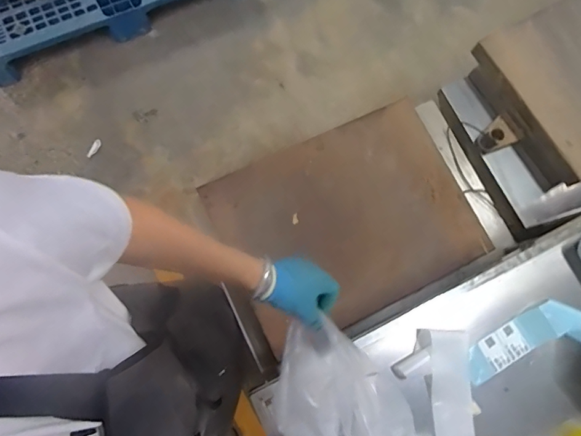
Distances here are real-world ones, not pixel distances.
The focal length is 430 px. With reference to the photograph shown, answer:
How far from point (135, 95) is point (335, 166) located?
981 millimetres

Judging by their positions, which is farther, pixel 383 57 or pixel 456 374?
pixel 383 57

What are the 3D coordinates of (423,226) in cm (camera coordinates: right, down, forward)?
(32.2, 2.2, 103.2)

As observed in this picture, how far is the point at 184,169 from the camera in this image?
1.644 meters

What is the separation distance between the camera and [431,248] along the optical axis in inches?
39.91

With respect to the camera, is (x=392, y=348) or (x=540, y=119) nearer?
(x=392, y=348)

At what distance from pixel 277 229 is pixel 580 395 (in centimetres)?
68.0

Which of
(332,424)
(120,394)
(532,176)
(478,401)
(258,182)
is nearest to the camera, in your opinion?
(120,394)

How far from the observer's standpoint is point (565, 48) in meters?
1.148

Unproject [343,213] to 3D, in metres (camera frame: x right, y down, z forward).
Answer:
(0.130, -0.010, 1.043)

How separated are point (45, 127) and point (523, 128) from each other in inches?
62.22

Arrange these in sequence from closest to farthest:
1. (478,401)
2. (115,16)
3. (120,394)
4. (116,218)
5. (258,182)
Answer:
(120,394), (116,218), (478,401), (258,182), (115,16)

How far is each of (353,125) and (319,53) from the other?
760 mm

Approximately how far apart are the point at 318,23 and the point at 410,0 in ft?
1.433

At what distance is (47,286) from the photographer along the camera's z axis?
0.786 ft

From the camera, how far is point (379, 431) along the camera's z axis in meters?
0.525

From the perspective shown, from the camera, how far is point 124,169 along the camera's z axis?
1604 millimetres

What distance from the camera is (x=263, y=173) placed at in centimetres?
103.1

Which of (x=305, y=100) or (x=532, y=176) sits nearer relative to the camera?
(x=532, y=176)

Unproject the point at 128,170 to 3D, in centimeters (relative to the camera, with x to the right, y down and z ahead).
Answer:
(-61.1, -17.7, 160.9)

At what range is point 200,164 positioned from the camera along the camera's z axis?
1648mm

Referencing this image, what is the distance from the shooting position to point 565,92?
1.135m

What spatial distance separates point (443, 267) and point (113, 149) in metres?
1.245
